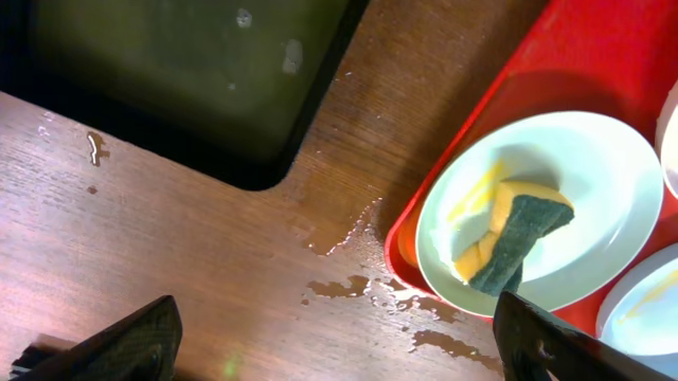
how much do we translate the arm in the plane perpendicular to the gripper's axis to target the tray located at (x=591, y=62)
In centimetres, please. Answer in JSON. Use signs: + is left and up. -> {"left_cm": -17.1, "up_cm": 4.9}
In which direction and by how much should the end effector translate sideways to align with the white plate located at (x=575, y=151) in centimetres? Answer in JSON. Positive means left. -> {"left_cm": -17.8}
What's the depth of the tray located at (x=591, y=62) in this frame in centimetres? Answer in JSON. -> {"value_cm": 23.0}
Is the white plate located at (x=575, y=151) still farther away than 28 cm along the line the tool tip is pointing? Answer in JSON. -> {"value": false}
